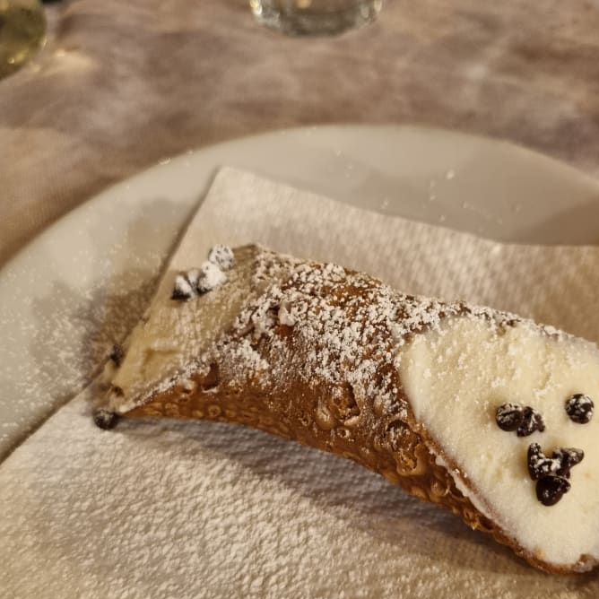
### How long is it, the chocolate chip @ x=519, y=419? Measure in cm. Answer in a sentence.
Tip to tip, the chocolate chip @ x=519, y=419 measures about 1.0 centimetres.

